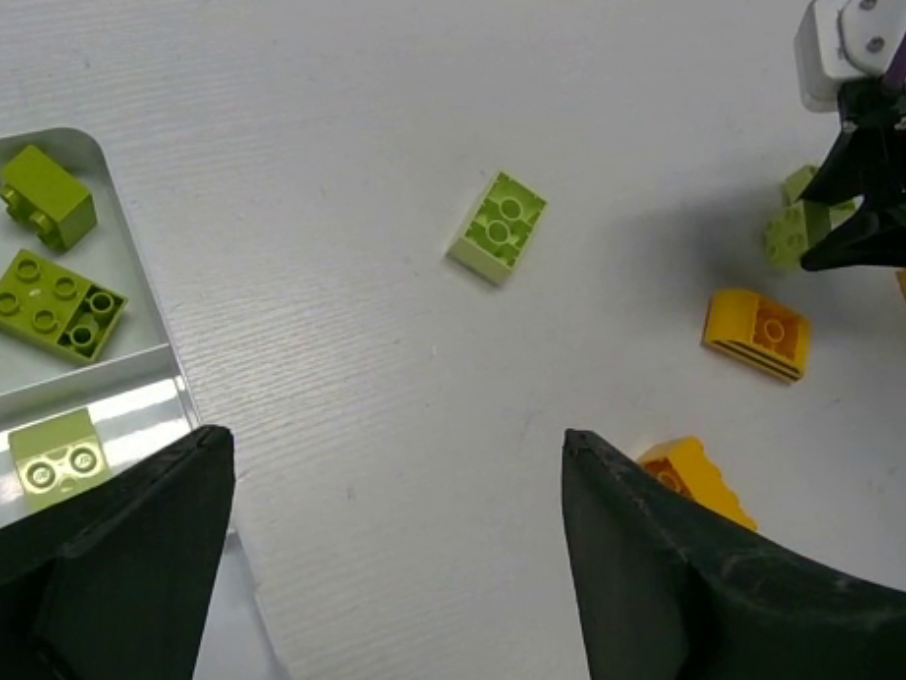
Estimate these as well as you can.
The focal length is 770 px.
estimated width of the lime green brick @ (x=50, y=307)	3 cm
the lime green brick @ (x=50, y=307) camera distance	32 cm
